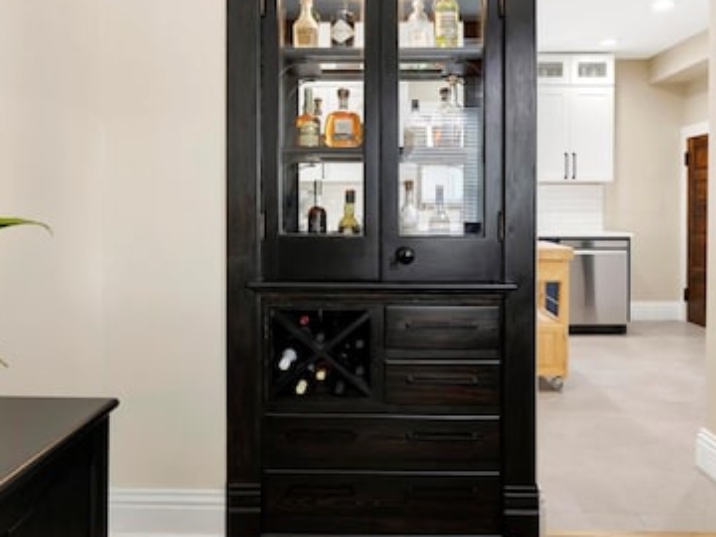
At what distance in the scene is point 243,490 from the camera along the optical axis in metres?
2.52

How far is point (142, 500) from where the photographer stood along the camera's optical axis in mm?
2565

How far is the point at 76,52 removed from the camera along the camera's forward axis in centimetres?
231

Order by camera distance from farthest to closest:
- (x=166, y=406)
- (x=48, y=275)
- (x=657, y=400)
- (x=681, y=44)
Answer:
(x=681, y=44) > (x=657, y=400) > (x=166, y=406) > (x=48, y=275)

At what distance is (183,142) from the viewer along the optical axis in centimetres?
250

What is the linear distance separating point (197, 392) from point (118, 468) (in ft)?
1.34

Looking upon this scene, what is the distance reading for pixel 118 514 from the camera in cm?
256

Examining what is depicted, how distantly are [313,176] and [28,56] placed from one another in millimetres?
1020

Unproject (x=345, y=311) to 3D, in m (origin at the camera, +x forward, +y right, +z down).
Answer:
(2.51, -0.05, 0.15)

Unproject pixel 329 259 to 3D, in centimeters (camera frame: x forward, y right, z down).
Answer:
(250, -10, -4)

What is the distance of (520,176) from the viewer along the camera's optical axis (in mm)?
2426

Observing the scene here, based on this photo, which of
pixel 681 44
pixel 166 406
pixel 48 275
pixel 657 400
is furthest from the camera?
pixel 681 44

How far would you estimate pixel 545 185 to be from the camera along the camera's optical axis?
722 cm

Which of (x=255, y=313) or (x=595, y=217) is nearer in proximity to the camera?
(x=255, y=313)

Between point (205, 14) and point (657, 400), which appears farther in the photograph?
point (657, 400)

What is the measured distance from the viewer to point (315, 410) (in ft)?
8.22

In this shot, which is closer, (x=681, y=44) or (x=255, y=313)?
(x=255, y=313)

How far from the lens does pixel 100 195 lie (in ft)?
8.23

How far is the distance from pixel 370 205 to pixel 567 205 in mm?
5308

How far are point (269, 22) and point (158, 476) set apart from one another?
5.65 feet

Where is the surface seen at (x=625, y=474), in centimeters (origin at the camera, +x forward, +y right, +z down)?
(311, 121, 93)

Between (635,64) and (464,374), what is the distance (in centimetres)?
609

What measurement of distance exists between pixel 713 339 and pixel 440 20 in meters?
1.90
